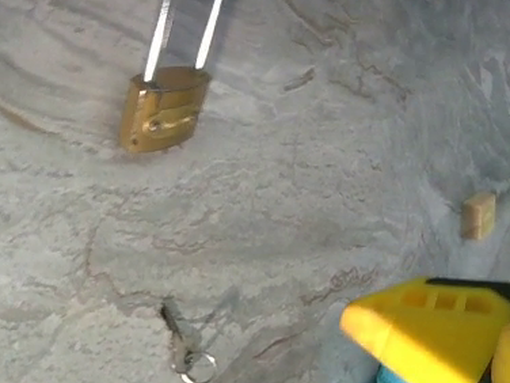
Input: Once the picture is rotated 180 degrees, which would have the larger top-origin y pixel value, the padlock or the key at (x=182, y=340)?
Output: the padlock
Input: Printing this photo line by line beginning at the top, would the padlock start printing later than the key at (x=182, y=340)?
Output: no
